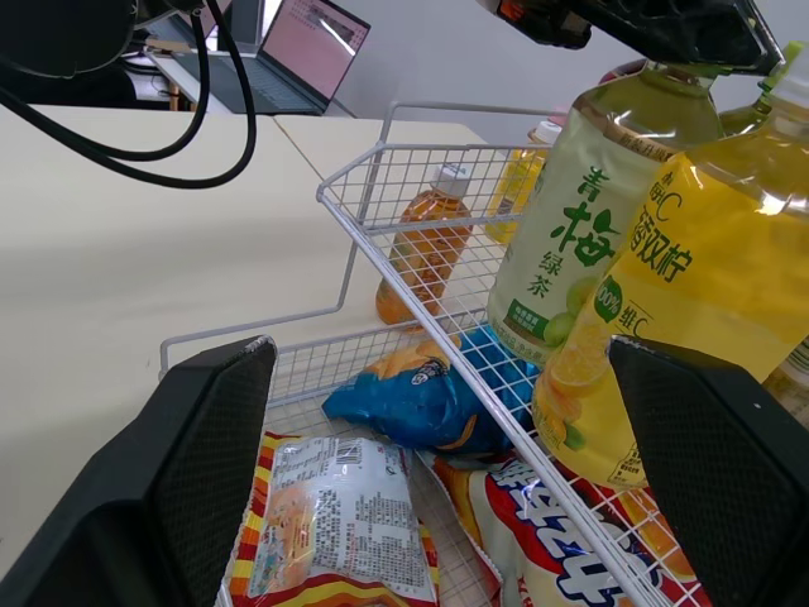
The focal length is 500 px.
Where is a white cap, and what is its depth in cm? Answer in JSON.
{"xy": [450, 177], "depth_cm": 38.2}
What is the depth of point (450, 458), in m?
0.324
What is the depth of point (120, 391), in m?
0.346
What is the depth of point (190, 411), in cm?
6.6
